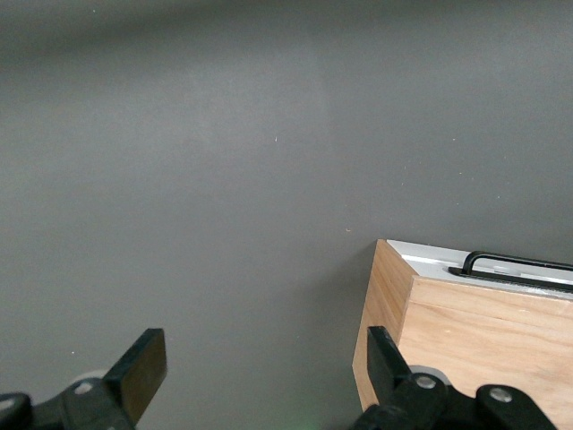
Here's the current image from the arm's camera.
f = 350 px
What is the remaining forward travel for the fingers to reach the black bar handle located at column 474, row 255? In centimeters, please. 30.5 cm
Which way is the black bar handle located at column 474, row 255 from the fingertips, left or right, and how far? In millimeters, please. Right: 262 mm
